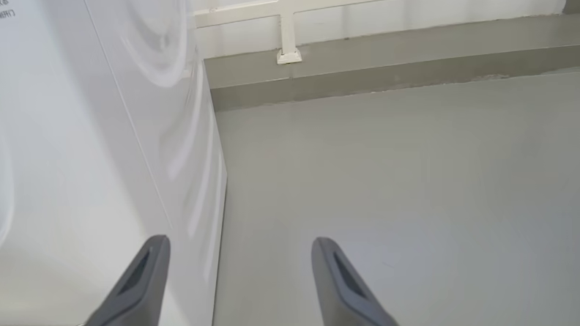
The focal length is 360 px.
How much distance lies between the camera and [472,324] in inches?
18.10

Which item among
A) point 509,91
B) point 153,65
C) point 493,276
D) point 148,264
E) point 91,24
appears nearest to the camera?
point 148,264

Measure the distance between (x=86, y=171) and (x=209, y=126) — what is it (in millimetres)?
357

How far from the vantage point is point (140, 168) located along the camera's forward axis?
0.29 meters

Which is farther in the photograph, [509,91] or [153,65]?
[509,91]

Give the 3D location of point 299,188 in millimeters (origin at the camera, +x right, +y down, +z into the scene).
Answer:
(18, 51, 710)

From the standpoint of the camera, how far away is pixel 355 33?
1.12m

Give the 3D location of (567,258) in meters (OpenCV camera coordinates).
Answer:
(0.379, 0.132, 0.533)

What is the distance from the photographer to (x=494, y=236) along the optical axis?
0.58 m

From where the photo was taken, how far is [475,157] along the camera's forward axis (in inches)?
29.24

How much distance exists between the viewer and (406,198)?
66.3 cm

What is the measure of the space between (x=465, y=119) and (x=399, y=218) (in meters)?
0.37

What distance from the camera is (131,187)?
0.880ft

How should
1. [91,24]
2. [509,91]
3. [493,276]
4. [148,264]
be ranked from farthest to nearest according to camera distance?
[509,91]
[493,276]
[91,24]
[148,264]

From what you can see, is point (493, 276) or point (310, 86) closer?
point (493, 276)

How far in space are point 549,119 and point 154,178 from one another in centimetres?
84.9

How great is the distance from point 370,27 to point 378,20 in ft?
0.09

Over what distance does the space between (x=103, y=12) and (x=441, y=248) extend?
538 millimetres

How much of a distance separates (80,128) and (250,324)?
0.36 meters

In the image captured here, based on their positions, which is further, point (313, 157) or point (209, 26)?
point (209, 26)

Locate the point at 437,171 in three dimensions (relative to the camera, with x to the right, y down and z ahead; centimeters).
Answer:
(27.4, 1.8, 71.9)

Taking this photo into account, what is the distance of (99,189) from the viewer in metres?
0.25

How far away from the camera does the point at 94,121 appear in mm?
225
